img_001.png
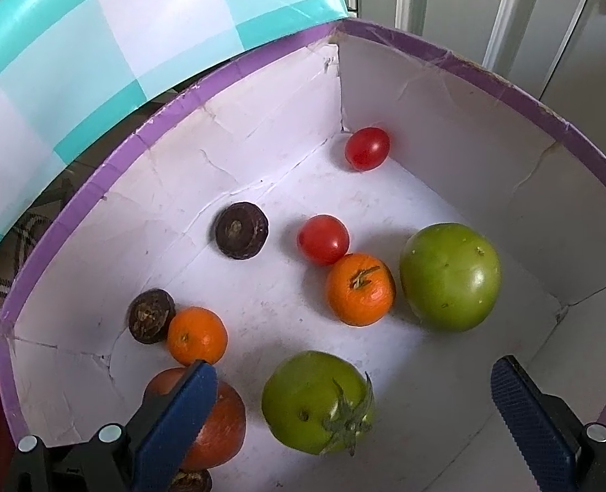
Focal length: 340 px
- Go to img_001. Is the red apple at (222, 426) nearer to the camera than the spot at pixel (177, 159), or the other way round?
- The red apple at (222, 426).
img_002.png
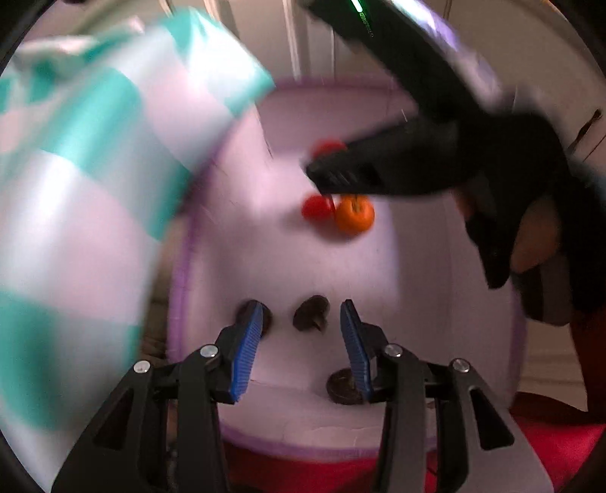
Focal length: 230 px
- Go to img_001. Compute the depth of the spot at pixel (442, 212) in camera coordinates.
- Roughly 23.7 cm.
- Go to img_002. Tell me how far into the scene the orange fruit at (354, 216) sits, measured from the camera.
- Roughly 22.8 cm.
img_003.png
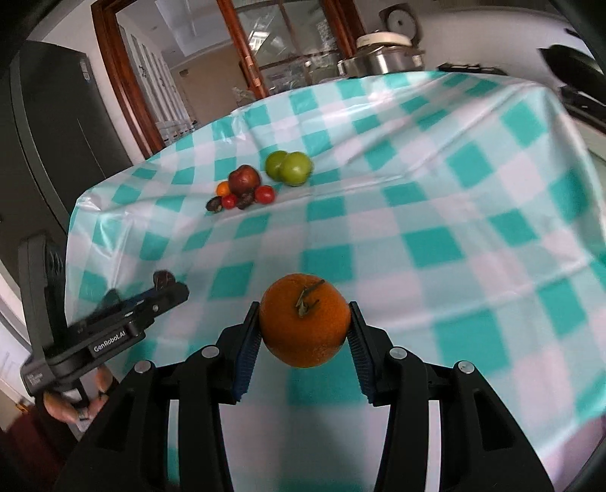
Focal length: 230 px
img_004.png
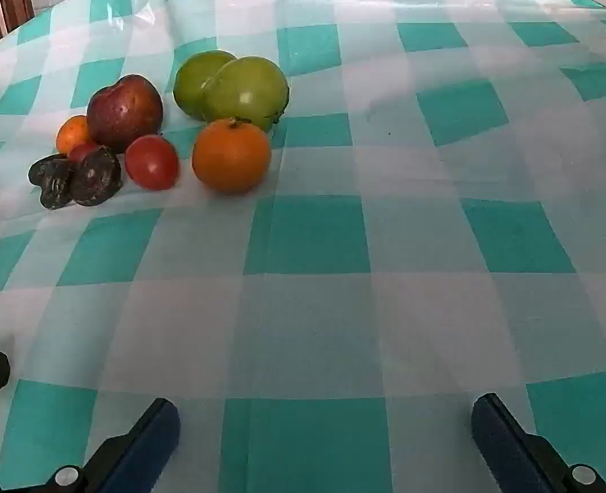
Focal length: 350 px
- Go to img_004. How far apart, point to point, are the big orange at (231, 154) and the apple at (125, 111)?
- Roughly 12.8 cm.
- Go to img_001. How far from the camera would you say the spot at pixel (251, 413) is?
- Roughly 20.4 cm.
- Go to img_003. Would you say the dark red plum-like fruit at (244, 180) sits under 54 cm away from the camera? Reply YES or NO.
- YES.
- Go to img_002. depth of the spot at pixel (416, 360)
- Roughly 6.7 cm.
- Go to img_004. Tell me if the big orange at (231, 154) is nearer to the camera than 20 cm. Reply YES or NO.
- YES.
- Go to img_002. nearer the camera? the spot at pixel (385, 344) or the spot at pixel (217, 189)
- The spot at pixel (385, 344).
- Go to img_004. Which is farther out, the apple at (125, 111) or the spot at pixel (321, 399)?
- The apple at (125, 111).
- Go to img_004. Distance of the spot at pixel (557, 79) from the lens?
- Roughly 17.7 cm.
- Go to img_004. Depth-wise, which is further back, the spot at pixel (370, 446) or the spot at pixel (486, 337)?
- The spot at pixel (486, 337).
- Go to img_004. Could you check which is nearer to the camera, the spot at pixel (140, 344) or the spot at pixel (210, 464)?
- The spot at pixel (210, 464).
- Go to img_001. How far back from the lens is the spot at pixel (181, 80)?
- Roughly 15.2 cm.
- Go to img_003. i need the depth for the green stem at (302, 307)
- Roughly 9.9 cm.
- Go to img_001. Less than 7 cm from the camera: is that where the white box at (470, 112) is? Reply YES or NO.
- NO.
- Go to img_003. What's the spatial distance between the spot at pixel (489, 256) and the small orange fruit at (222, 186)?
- Roughly 45.9 cm.
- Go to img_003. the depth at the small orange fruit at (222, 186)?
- Roughly 44.5 cm.
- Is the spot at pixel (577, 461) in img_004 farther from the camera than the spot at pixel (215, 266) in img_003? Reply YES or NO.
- NO.
